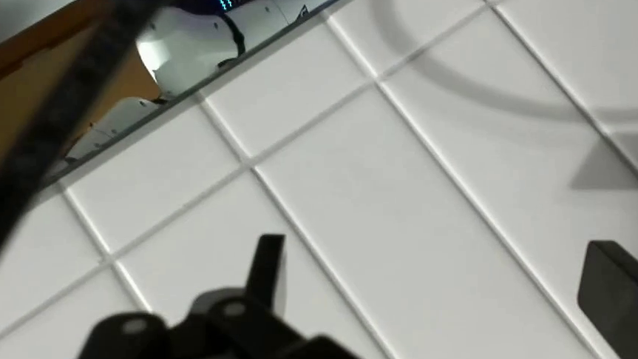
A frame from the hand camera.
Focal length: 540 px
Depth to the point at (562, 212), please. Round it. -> 24cm
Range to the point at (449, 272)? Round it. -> 24cm
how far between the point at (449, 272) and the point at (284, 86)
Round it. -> 11cm
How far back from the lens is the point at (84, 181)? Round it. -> 24cm
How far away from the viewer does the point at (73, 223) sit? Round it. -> 23cm
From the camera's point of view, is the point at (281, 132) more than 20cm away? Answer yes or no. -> Yes
